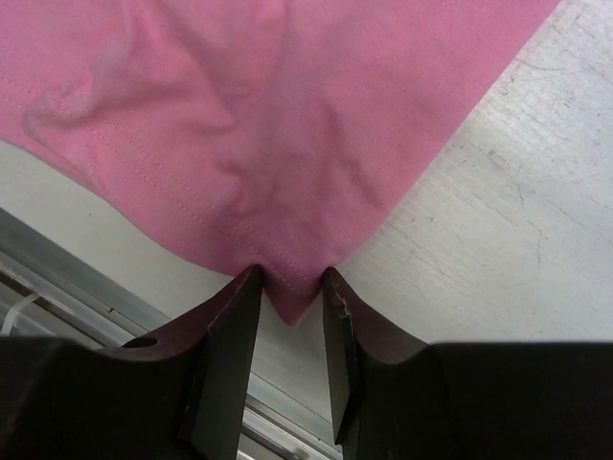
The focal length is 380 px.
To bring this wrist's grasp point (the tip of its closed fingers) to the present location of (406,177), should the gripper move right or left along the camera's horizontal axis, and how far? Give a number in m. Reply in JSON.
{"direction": "right", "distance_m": 0.040}

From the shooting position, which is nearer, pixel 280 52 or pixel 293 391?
pixel 280 52

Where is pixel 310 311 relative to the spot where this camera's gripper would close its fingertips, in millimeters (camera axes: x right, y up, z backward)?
(8, -15, -8)

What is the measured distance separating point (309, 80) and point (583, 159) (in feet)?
0.309

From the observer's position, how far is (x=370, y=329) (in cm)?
8.8

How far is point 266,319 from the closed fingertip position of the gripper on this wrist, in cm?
2.6

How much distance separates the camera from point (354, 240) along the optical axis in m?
0.139

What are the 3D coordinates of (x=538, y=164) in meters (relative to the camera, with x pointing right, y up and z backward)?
(0.078, 0.024, -0.126)

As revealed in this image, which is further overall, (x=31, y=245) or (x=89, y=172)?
(x=31, y=245)

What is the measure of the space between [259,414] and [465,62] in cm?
18.3

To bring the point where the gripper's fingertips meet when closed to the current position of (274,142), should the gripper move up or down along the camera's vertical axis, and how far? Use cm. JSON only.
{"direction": "up", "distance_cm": 4.8}

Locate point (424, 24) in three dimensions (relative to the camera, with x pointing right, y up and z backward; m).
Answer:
(0.035, 0.063, -0.111)

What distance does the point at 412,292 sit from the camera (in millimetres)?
147

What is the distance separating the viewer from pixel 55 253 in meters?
0.182

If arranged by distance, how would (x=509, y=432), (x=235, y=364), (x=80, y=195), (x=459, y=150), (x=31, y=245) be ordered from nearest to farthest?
(x=509, y=432) → (x=235, y=364) → (x=459, y=150) → (x=80, y=195) → (x=31, y=245)

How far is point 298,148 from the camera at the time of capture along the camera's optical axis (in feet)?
0.416

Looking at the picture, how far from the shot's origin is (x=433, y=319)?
0.491ft

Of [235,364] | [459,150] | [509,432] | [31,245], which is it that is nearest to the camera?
[509,432]

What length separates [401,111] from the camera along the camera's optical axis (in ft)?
0.394

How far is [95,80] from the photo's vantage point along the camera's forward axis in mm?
123

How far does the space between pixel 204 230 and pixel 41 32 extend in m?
0.089

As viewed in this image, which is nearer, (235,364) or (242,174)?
(235,364)

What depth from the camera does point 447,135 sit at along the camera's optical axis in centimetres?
12.3

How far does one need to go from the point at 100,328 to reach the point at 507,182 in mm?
200

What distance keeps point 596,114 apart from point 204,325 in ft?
0.441

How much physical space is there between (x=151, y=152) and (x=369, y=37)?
8.4 centimetres

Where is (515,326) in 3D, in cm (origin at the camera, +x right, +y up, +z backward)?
(8.2, -3.5, -14.5)
